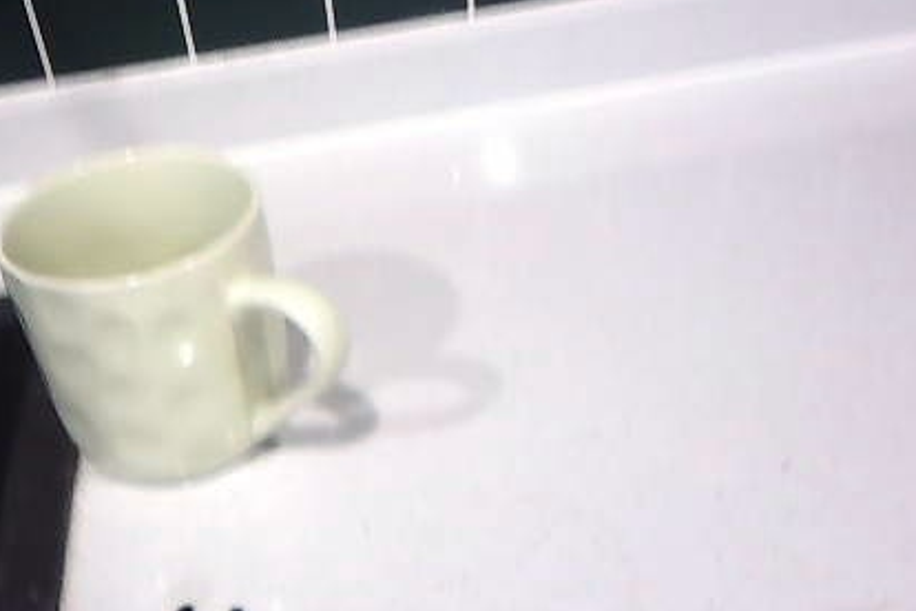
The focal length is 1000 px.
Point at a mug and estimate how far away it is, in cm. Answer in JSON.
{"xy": [151, 315], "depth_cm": 30.5}
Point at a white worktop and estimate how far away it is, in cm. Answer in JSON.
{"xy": [658, 397], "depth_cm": 35.6}
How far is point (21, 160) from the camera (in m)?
0.55
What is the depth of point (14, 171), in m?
0.55
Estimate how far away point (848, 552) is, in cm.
29.3
